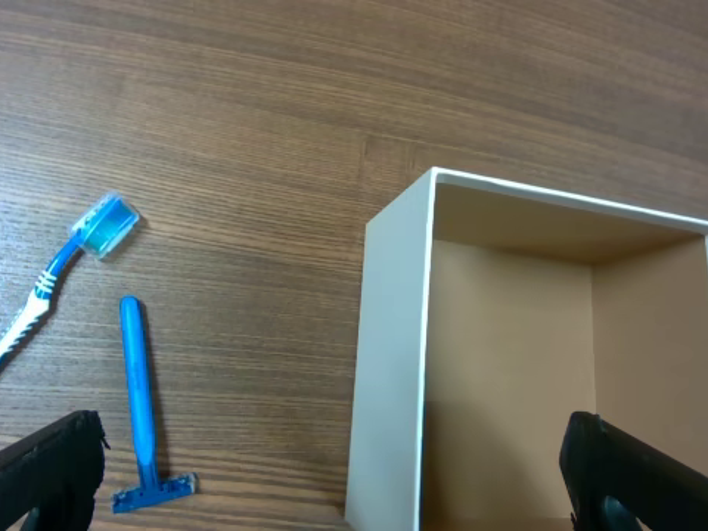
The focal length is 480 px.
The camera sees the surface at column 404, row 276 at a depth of 241 millimeters.
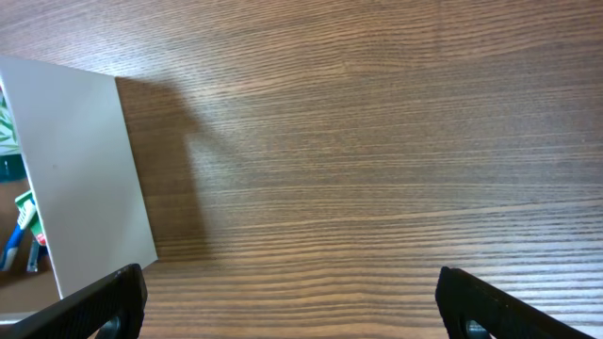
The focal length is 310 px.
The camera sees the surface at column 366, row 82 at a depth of 253 millimeters.
